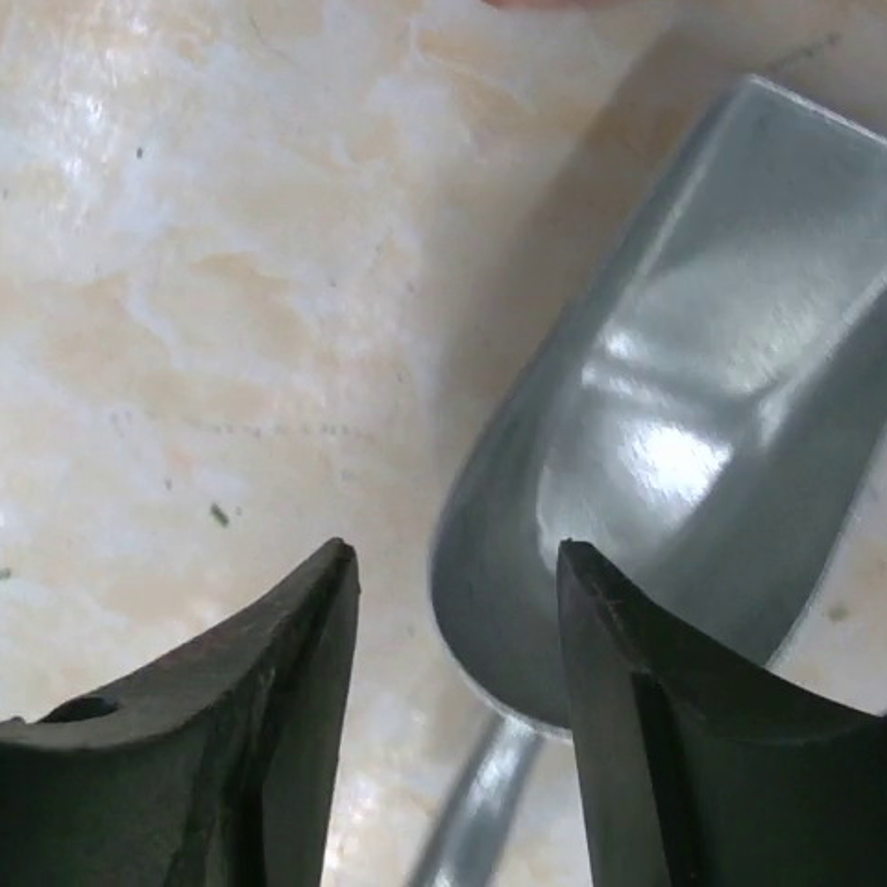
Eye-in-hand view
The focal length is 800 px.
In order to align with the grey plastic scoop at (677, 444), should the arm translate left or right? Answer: right
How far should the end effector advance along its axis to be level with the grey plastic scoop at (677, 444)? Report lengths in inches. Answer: 1.7
